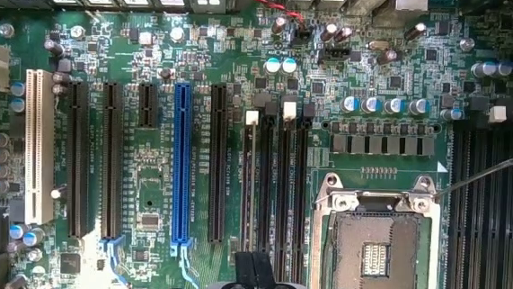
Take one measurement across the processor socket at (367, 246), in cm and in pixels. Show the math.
True size: about 7.8 cm
Endpoints: (310, 245), (438, 248)
Size in pixels = sqrt((438 - 310)^2 + (248 - 245)^2) = 128 px
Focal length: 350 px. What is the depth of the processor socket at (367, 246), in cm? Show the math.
Distance from the camera = focal length * true size / size in pixels = 350 * 7.8 / 128 = 21.3 cm
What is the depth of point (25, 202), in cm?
20.4
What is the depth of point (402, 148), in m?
0.203
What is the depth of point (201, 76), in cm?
20.6
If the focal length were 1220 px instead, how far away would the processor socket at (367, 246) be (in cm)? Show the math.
Distance from the camera = focal length * true size / size in pixels = 1220 * 7.8 / 128 = 74.3 cm
